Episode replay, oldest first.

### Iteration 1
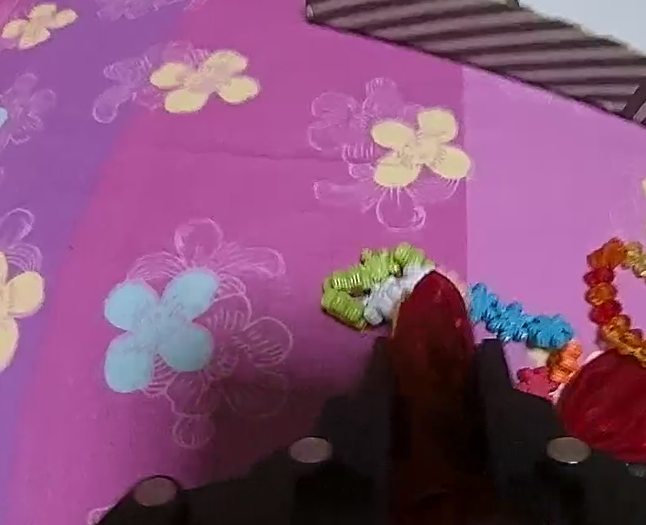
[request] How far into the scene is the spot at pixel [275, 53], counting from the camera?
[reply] Somewhere near 19.9 cm.
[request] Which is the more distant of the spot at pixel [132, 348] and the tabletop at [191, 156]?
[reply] The tabletop at [191, 156].

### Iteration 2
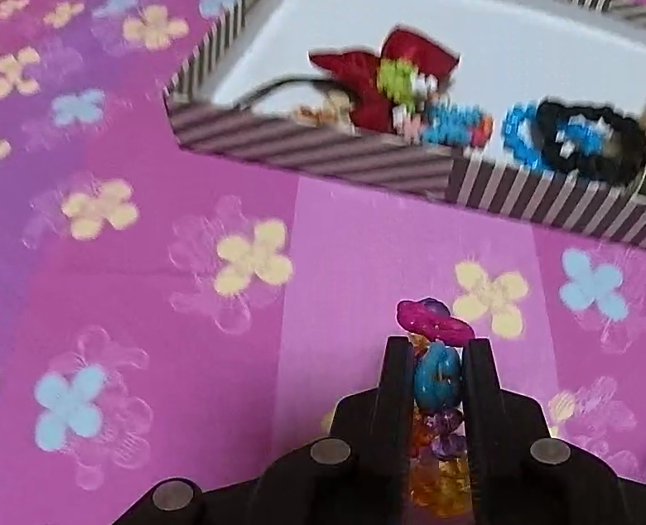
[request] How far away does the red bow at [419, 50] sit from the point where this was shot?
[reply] I'd say 27.1 cm.
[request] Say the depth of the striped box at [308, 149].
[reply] Depth: 23.6 cm.
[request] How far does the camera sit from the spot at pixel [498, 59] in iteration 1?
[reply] Maybe 18.8 cm.
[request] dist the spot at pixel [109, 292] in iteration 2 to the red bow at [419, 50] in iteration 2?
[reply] 20.9 cm
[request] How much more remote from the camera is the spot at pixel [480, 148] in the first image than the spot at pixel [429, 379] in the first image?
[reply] My estimate is 6.7 cm.
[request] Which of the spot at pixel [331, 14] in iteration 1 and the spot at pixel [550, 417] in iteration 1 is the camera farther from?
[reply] Looks like the spot at pixel [331, 14] in iteration 1.
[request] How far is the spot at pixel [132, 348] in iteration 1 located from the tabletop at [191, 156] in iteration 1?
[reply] approx 7.0 cm
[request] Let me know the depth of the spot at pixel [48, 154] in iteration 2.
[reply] The camera is 26.9 cm from the spot at pixel [48, 154] in iteration 2.
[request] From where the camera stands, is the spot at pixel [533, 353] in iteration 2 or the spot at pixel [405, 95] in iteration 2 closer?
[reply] The spot at pixel [533, 353] in iteration 2 is nearer.
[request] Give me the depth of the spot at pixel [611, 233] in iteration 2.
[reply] The depth is 22.4 cm.
